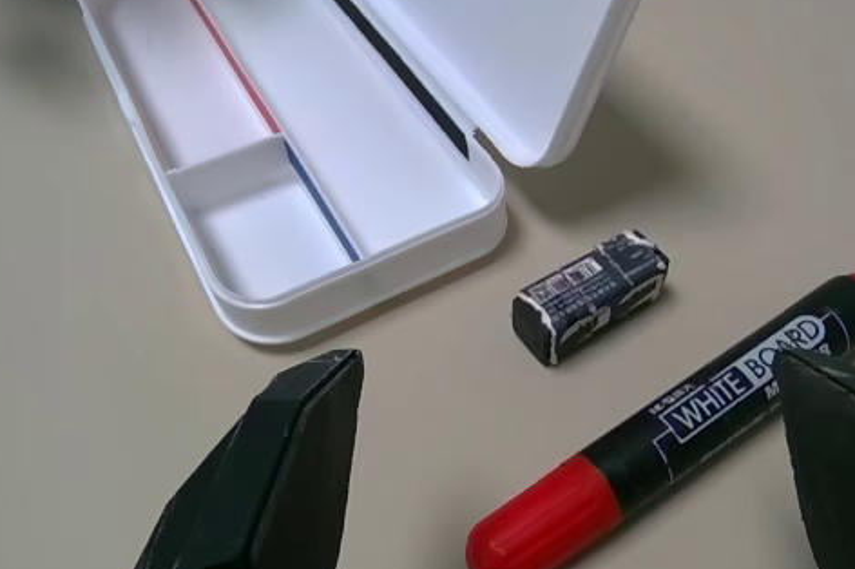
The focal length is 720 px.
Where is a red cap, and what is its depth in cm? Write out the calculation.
Location: (566, 511)
Edges: (517, 497), (564, 562)
Apparent size = √((564 − 517)² + (562 − 497)²) = 80 px
Real size ≈ 1.6 cm
Depth = focal length × real size / apparent size = 720 × 1.6 / 80 = 14.4 cm
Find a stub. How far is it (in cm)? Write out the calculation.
Location: (573, 303)
Edges: (520, 339), (659, 250)
Apparent size = √((659 − 520)² + (339 − 250)²) = 165 px
Real size ≈ 4.4 cm
Depth = focal length × real size / apparent size = 720 × 4.4 / 165 = 19.2 cm
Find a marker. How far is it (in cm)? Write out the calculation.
Location: (678, 433)
Edges: (655, 401), (701, 466)
Apparent size = √((701 − 655)² + (466 − 401)²) = 80 px
Real size ≈ 1.8 cm
Depth = focal length × real size / apparent size = 720 × 1.8 / 80 = 16.2 cm
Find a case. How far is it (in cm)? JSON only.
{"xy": [308, 82], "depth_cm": 24.6}
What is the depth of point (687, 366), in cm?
18.4
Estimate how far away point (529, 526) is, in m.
0.147
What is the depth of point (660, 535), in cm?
15.8
